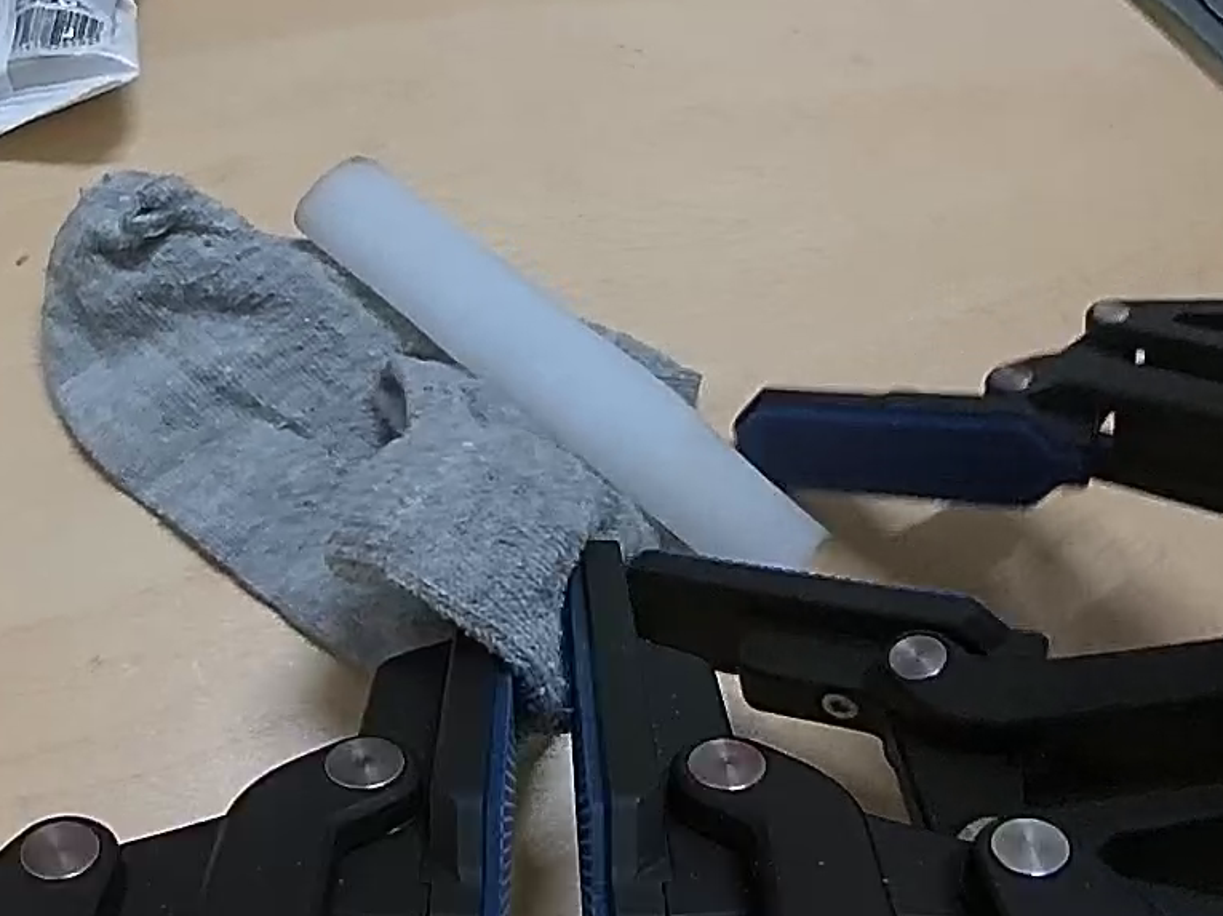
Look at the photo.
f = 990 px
relative to the packet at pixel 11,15, is the grey cloth at pixel 277,413 left or right in the picture?

Right

Would a finger opening of 73 millimetres be wide enough for the grey cloth at pixel 277,413?

Yes

Which direction on screen, down or up, brings the grey cloth at pixel 277,413 to the packet?

Up

